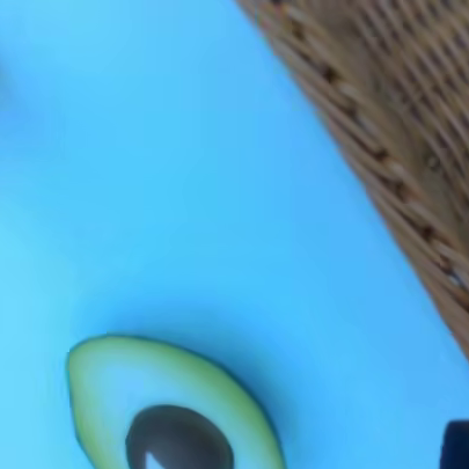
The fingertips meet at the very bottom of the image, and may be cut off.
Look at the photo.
Relative to where the gripper currently aims, the tan basket @ (407, 80) lies 87 mm to the right and 46 mm up.
Right now, the halved avocado @ (181, 445) is 115 mm from the gripper tips.
Counting only the direction the gripper points, the tan basket @ (407, 80) is ahead of the jaw tips by 153 mm.
